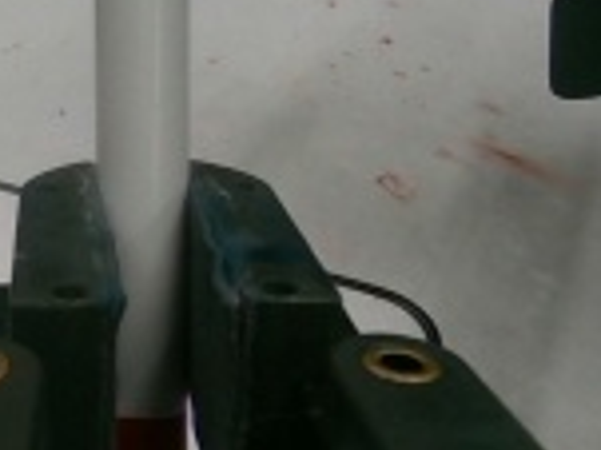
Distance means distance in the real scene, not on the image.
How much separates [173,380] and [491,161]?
0.233m

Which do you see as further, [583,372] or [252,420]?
[583,372]

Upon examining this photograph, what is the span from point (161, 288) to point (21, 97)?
0.811 ft

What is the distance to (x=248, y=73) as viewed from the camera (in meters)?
0.343

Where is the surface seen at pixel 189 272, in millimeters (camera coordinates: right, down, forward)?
(-12, 5, 89)

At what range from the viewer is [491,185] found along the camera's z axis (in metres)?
0.299

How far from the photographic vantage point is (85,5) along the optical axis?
379 mm

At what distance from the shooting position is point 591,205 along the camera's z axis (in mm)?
297

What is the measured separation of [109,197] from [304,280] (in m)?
0.021

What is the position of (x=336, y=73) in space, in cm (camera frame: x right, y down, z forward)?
(1.2, -5.7, 34.9)

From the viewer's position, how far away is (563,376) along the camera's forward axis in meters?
0.234

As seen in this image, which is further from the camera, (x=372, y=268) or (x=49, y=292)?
(x=372, y=268)

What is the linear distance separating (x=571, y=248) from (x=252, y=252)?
212 mm

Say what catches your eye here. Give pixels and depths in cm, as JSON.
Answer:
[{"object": "marker", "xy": [137, 117], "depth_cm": 8.4}]

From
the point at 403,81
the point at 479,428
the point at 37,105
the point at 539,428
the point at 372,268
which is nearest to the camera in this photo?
the point at 479,428

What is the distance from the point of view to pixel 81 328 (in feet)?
0.230

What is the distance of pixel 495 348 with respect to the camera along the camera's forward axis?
0.238 meters

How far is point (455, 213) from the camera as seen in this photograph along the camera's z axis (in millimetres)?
285
